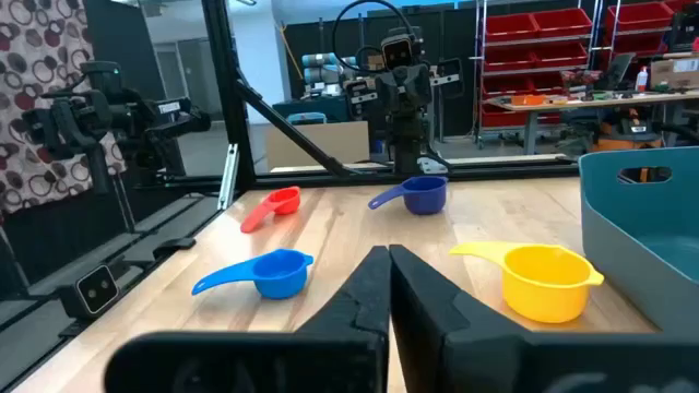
Operator: hey which is further back, the spot at pixel (656, 110) or the spot at pixel (386, 179)
Robot: The spot at pixel (656, 110).
Operator: Tell me whether the spot at pixel (468, 233) is closer to the camera than the spot at pixel (612, 127).
Robot: Yes.
Operator: I'd like the distance from the camera to the spot at pixel (607, 87). I need it in feet.
Robot: 10.5 feet.
Operator: distance camera the spot at pixel (181, 265)
I need it in feet.
Robot: 1.6 feet.
